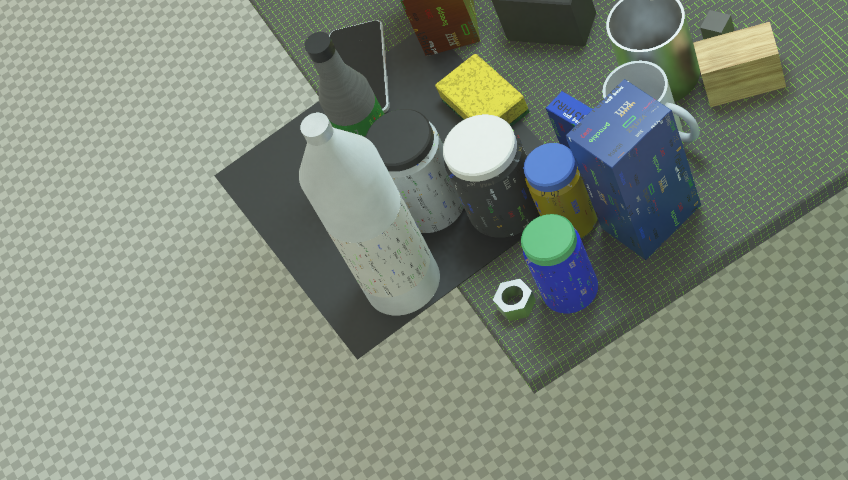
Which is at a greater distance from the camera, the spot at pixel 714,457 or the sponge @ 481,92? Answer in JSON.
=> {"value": "spot at pixel 714,457"}
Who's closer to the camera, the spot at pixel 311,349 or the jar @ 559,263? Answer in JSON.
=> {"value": "jar @ 559,263"}
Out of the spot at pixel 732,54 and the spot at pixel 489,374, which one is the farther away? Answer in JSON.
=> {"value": "spot at pixel 489,374"}
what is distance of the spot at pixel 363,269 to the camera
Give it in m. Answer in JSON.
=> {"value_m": 2.20}
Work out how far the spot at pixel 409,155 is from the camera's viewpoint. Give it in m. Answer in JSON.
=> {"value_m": 2.21}
